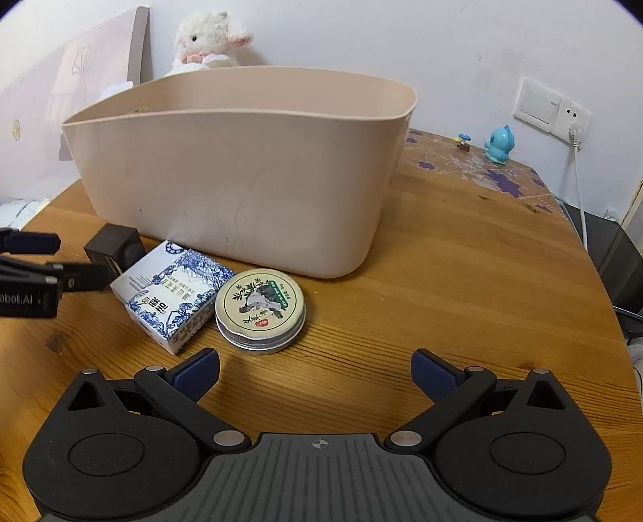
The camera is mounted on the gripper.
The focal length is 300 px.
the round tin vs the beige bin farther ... the round tin
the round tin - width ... 0.052 m
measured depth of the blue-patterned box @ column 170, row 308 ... 0.161 m
